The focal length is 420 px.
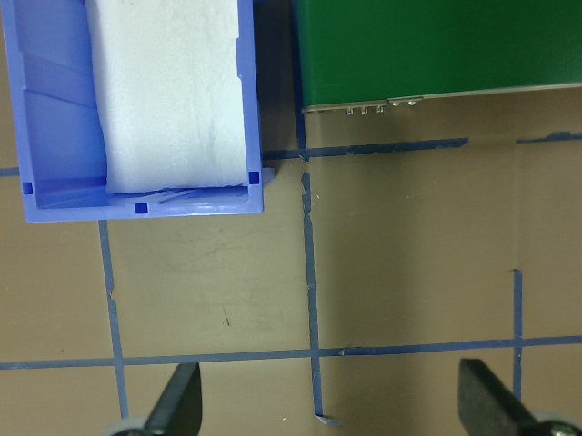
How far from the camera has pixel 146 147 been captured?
450 mm

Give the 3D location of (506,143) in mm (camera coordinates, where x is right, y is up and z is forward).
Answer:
(237, 84, 469)

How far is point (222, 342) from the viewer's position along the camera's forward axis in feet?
1.674

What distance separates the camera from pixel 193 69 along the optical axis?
17.25 inches

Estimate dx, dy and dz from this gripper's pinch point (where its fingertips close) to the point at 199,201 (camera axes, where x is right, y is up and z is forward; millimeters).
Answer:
(-94, 73, 204)

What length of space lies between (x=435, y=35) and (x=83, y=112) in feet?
1.149

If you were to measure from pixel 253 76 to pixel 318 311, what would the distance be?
28.5cm

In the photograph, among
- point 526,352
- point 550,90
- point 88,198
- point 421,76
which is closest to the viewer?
point 421,76

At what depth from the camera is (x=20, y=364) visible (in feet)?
1.713

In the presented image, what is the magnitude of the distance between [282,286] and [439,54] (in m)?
0.296

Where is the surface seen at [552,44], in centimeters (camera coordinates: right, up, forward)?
(23.9, 16.2, 38.7)

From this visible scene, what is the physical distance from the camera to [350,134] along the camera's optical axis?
1.550 feet

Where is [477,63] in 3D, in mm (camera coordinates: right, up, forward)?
(171, 145, 391)

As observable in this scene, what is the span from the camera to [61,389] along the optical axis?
525 millimetres

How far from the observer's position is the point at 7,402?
1.739 ft

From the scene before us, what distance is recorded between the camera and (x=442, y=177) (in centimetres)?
47.6

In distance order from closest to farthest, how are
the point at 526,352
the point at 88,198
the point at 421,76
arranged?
the point at 421,76
the point at 88,198
the point at 526,352

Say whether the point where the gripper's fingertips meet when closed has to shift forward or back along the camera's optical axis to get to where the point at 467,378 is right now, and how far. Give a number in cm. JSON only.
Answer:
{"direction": "back", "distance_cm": 2.4}

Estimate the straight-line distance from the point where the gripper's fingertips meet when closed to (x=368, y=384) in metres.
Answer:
0.387

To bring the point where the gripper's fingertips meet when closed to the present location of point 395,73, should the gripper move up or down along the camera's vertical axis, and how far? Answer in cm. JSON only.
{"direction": "up", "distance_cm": 19.4}

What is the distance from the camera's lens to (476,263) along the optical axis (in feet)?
1.601

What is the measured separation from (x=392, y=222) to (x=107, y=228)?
332 mm

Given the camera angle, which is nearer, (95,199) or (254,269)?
(95,199)

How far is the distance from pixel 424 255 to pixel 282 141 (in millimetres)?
210

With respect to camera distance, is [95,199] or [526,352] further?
[526,352]
